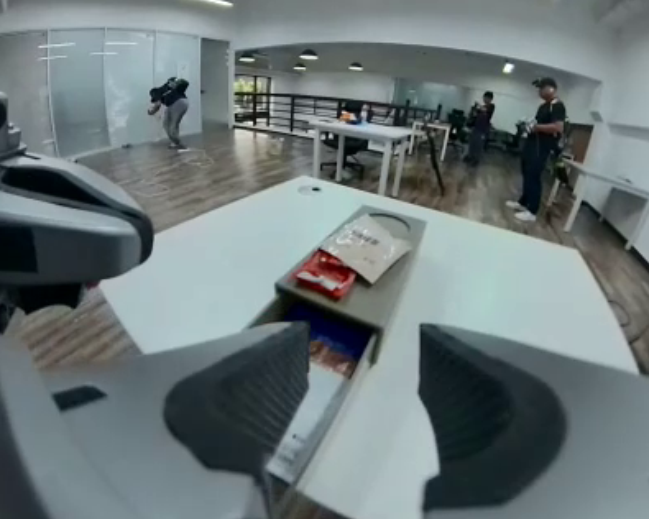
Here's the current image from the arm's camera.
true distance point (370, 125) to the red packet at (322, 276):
2369 mm
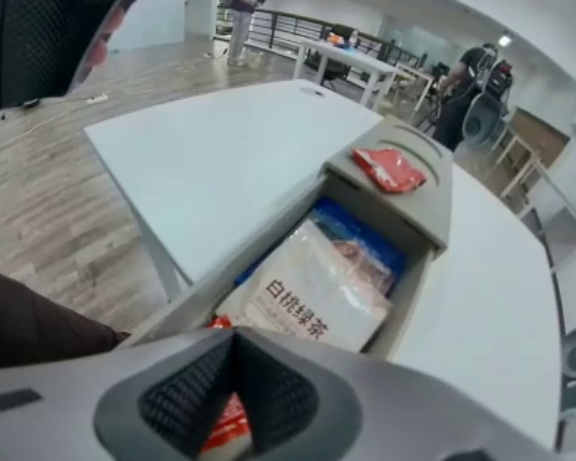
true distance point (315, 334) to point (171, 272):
629 mm
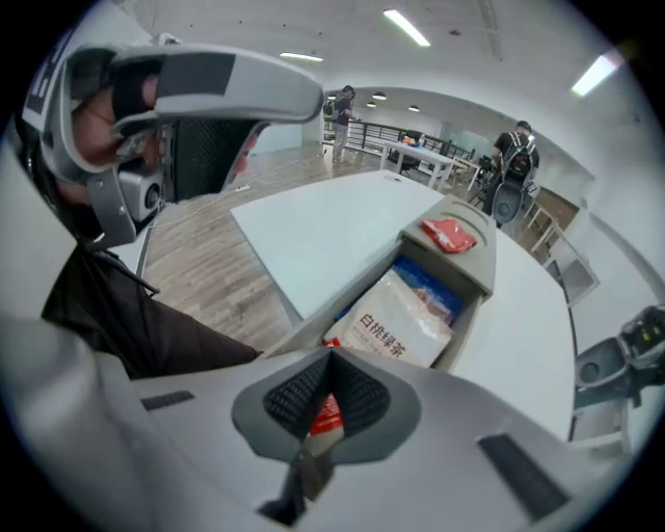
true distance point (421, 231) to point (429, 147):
5368 mm
